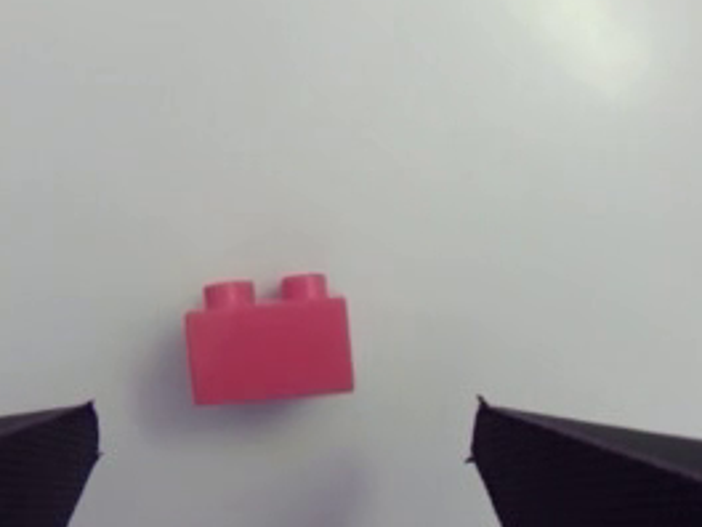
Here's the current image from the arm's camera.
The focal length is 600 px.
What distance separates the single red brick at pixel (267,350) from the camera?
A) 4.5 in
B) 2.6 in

A

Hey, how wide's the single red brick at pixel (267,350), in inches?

0.8 in

